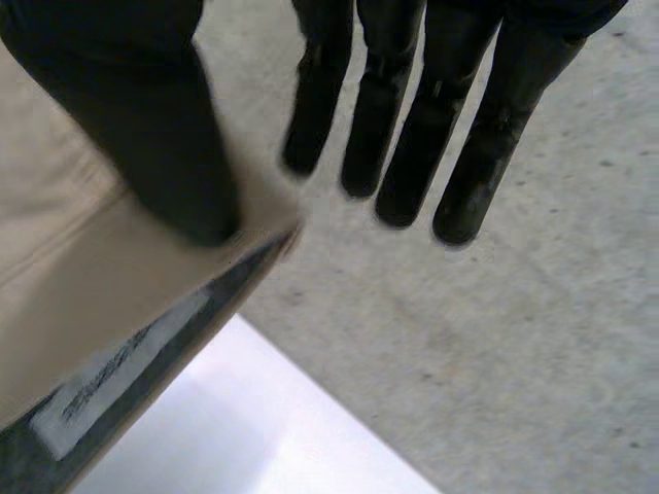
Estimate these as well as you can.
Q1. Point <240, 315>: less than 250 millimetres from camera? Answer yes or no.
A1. No

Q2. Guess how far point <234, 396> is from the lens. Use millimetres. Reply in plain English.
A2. From where the picture was taken, point <234, 396> is about 407 millimetres away.

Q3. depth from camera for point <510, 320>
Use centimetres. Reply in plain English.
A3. From the viewpoint of this photo, point <510, 320> is 50.2 centimetres away.

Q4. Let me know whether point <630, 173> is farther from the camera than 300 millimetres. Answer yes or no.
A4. Yes

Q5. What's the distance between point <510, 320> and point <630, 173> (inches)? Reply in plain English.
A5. Taking depth into account, point <510, 320> and point <630, 173> are 8.6 inches apart.

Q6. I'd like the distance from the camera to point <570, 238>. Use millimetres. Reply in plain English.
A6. The depth of point <570, 238> is 482 millimetres.

